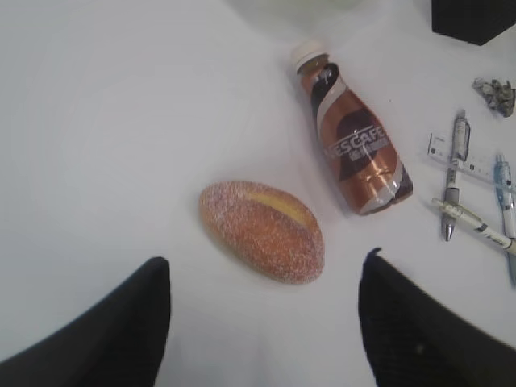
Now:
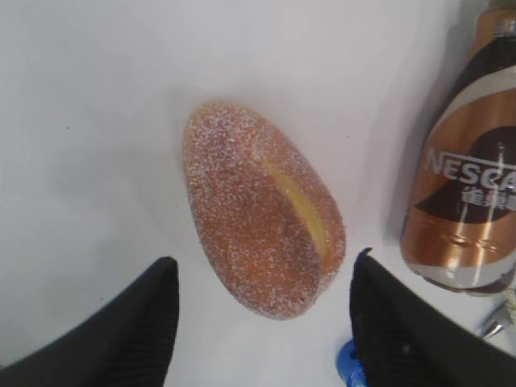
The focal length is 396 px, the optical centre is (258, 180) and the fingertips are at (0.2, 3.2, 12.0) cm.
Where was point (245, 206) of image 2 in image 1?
[249, 216]
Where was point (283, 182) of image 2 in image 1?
[260, 197]
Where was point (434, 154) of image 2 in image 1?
[327, 150]
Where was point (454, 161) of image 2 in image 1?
[336, 147]
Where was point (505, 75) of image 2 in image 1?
[328, 96]
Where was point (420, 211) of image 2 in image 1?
[343, 181]
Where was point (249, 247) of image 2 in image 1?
[264, 234]
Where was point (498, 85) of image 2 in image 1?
[329, 103]
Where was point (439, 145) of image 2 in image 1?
[325, 145]
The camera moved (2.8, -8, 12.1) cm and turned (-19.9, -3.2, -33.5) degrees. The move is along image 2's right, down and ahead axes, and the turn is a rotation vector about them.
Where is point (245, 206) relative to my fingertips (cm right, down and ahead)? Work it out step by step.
Match in image 1: (249, 216)
Lens distortion: small
Corrected for the turn = (249, 216) rotated by (19.9, 3.2, 33.5) degrees = (291, 79)
Parallax in y = 79 - 206 = -127 px
Pixels from centre = 79 - 180 = -101 px
Depth = (focal length × move down - pixels from centre × move ahead) / parallax = (396 × (-8) - (-101) × 12.1) / (-127) = (-3168 - (-1222.1)) / (-127) = -1945.9 / (-127) = 15.3 cm
Right of the camera = (x - centre x) × depth / focal length = (245 - 258) × 15.3 / 396 = -0.5 cm
Down from the camera = (y - centre y) × depth / focal length = (206 - 180) × 15.3 / 396 = 1.0 cm
Offset = (right, down, depth) - fingertips = (-0.5, 1.0, 15.3) - (0.2, 3.2, 12.0) = (-0.7, -2.2, 3.3) cm
Between the fingers? no
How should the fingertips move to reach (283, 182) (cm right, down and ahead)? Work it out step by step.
Match in image 1: (260, 197)
Lens distortion: small
Corrected for the turn = (260, 197) rotated by (19.9, 3.2, 33.5) degrees = (312, 68)
Parallax in y = 68 - 182 = -114 px
Pixels from centre = 68 - 180 = -112 px
Depth = (focal length × move down - pixels from centre × move ahead) / parallax = (396 × (-8) - (-112) × 12.1) / (-114) = (-3168 - (-1355.2)) / (-114) = -1812.8 / (-114) = 15.9 cm
Right of the camera = (x - centre x) × depth / focal length = (283 - 258) × 15.9 / 396 = 1.0 cm
Down from the camera = (y - centre y) × depth / focal length = (182 - 180) × 15.9 / 396 = 0.1 cm
Offset = (right, down, depth) - fingertips = (1.0, 0.1, 15.9) - (0.2, 3.2, 12.0) = (0.8, -3.1, 3.9) cm
Between the fingers? no
